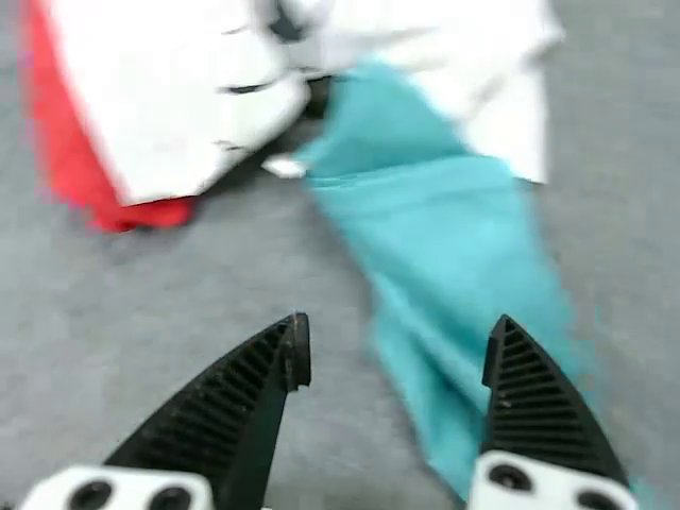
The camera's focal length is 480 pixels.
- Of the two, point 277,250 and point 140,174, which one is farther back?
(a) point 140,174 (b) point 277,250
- b
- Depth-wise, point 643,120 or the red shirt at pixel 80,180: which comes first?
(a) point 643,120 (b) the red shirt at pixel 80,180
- b
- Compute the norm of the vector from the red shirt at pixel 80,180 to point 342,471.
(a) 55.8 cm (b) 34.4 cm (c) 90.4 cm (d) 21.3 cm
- d
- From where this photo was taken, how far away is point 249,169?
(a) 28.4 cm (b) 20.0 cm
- a
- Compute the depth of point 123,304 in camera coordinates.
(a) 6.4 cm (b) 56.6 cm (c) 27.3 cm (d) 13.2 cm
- c
